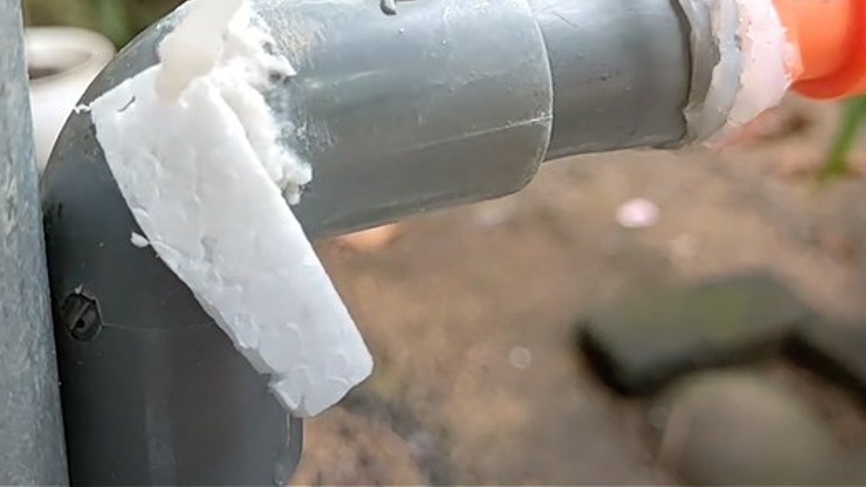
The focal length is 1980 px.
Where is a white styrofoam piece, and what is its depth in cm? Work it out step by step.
Position in the image: (230, 229)
Opposite edges: (138, 77), (336, 401)
Apparent size = sqrt((336 - 138)^2 + (401 - 77)^2) = 380 px
Real size: about 4.6 cm
Distance from the camera = focal length * real size / apparent size = 1980 * 4.6 / 380 = 24.0 cm
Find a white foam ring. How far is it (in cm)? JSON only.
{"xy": [727, 10], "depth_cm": 27.2}
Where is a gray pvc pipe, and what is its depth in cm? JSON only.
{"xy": [371, 153], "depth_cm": 25.2}
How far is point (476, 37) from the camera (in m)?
0.257
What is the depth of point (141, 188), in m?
0.243
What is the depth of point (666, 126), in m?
0.281
